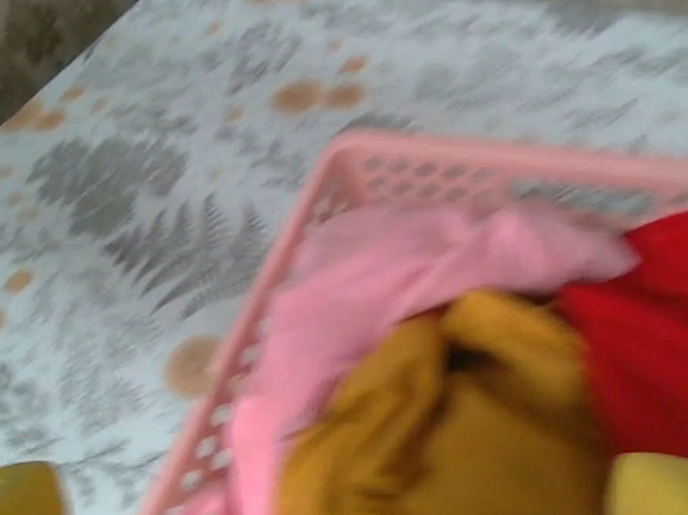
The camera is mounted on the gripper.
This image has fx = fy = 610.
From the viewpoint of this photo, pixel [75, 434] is 348 millimeters away.
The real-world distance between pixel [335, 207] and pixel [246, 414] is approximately 134 millimeters.
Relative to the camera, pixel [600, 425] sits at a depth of 175 millimeters.
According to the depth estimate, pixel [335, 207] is 328 millimeters from the camera.
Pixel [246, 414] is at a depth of 232 millimeters.
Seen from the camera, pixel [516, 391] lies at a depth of 190 millimeters.
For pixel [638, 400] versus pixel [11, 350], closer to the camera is pixel [638, 400].
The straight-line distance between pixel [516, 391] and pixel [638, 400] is 35 millimeters.
